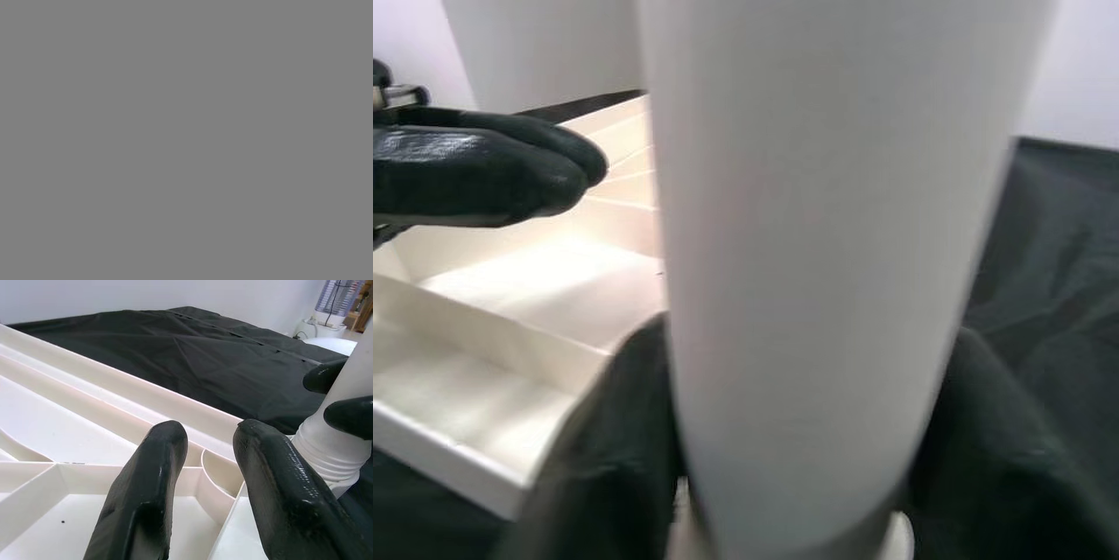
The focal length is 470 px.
Estimate the distance that separates pixel <557, 132> and pixel <380, 391>. (Unit: centimeters) Digits only.
14.4
Estimate the distance that separates pixel <476, 159> and pixel <975, 389>. (Unit: centimeters) Digits only.
11.2
Estimate the distance that separates pixel <776, 91> and pixel <374, 369>. (Unit: centimeters) Digits only.
24.1
